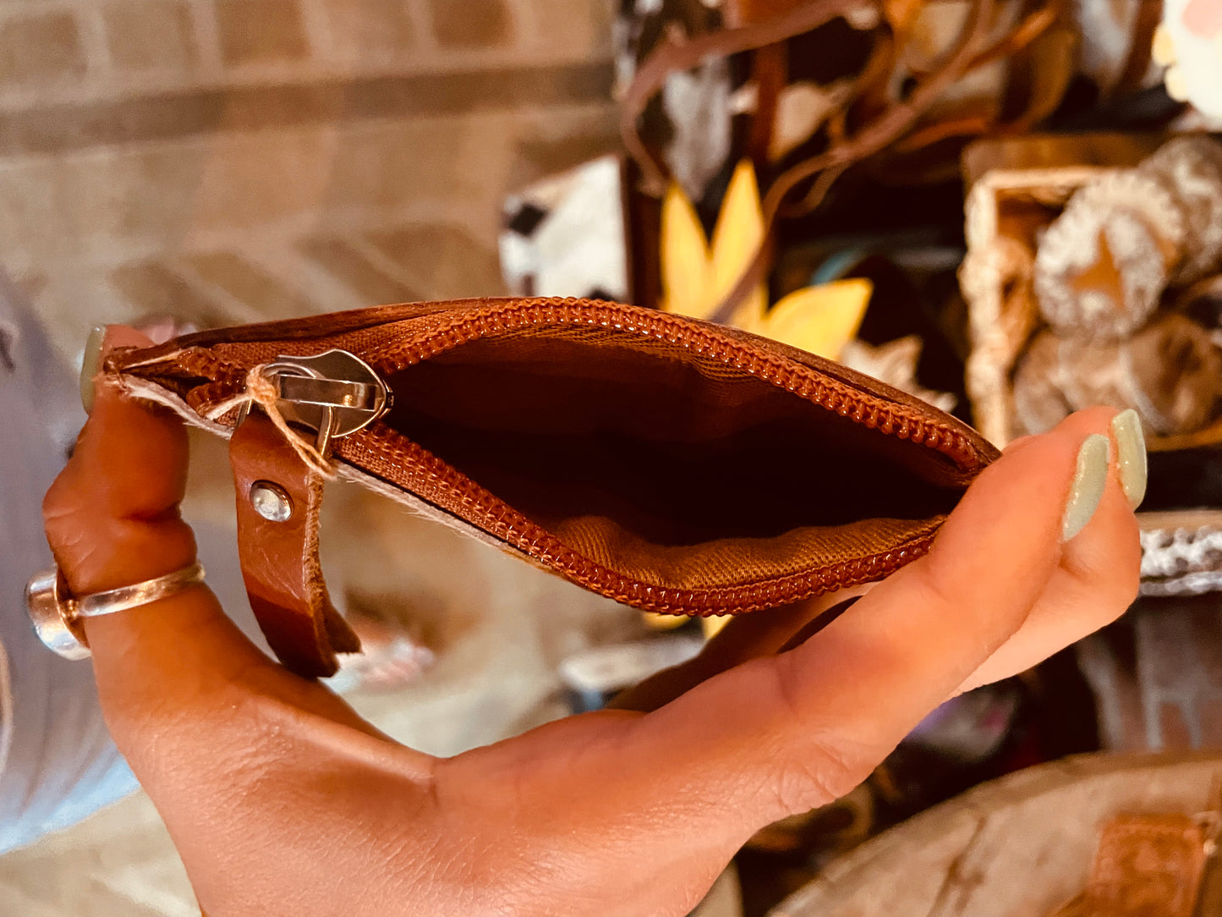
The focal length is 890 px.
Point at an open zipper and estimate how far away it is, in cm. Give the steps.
Position in the image: (662, 329)
Opposite edges: (150, 359), (986, 463)
Size in pixels = √((986 - 150)² + (463 - 359)²) = 842 px
True size ≈ 10.3 cm
Distance = focal length · true size / size in pixels = 890 · 10.3 / 842 = 10.9 cm
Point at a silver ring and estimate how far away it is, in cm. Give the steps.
Position in the image: (72, 609)
Opposite edges: (30, 620), (203, 577)
Size in pixels = √((203 - 30)² + (620 - 577)²) = 178 px
True size ≈ 2.3 cm
Distance = focal length · true size / size in pixels = 890 · 2.3 / 178 = 11.5 cm
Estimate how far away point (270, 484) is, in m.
0.105
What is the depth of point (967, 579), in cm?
10.4
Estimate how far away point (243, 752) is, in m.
0.112
